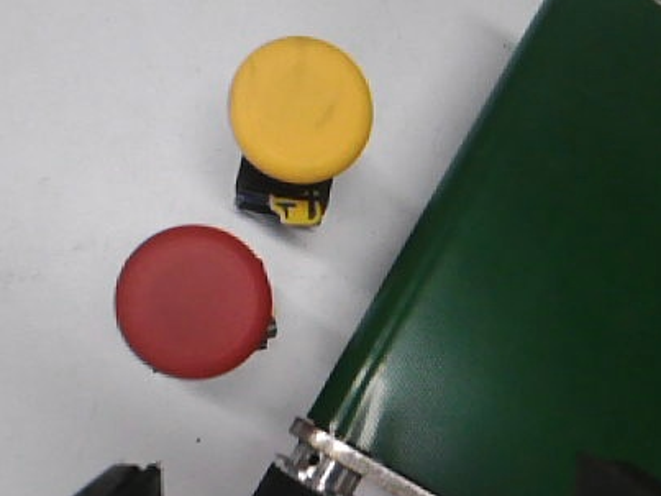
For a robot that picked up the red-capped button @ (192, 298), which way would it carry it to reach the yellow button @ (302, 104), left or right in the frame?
right
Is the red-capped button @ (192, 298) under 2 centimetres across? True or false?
false
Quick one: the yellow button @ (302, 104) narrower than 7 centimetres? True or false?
true
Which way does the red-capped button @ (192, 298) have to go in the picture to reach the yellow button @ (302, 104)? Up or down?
up
